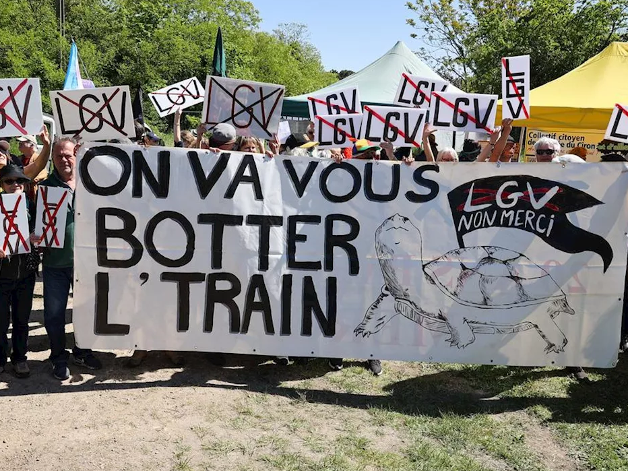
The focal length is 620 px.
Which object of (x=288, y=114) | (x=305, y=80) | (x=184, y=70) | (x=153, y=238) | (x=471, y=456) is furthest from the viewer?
(x=305, y=80)

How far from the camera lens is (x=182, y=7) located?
38.3m

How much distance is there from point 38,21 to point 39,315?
2034 cm

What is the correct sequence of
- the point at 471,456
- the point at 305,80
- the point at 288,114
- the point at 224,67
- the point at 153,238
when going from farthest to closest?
the point at 305,80 → the point at 288,114 → the point at 224,67 → the point at 153,238 → the point at 471,456

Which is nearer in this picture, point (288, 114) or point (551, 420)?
point (551, 420)

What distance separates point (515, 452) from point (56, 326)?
11.8 ft

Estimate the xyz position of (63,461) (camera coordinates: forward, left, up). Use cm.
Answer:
(373, 153, -138)

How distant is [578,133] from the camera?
1344 centimetres

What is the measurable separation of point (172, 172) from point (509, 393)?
3.34 meters

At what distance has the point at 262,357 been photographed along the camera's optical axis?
5848mm

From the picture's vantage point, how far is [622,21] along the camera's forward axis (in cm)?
2531

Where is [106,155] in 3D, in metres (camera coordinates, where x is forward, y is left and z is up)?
(4.87, 1.64, 0.63)

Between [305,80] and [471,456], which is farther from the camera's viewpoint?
[305,80]

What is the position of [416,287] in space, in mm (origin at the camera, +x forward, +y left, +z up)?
(5124, -833, -423)

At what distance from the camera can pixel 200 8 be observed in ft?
126

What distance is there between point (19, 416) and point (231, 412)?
1.49 meters

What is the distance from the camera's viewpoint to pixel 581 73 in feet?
36.7

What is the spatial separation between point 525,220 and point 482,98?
4.49 ft

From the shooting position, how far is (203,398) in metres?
4.78

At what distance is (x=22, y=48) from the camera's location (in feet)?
69.7

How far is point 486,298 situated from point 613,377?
1.64 meters

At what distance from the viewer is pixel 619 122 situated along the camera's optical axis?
5980 millimetres

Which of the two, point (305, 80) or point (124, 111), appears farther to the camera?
point (305, 80)
